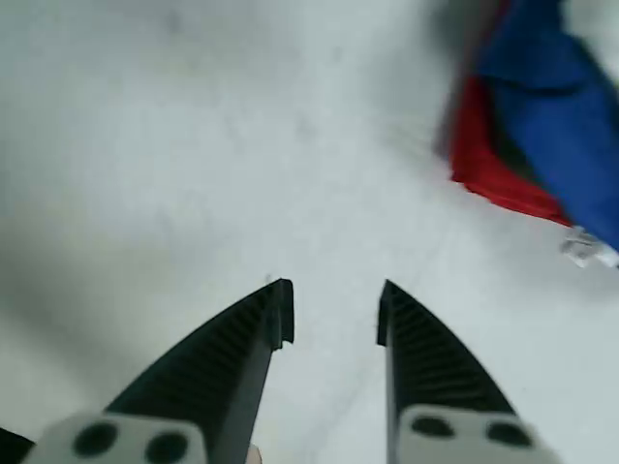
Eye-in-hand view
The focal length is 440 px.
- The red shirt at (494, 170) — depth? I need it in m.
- 0.17m, roughly.
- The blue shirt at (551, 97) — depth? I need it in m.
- 0.13m, roughly.
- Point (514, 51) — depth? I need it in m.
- 0.14m, roughly.
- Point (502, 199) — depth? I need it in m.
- 0.19m, roughly.
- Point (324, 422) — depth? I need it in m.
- 0.26m, roughly.
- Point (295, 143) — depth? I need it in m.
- 0.20m, roughly.
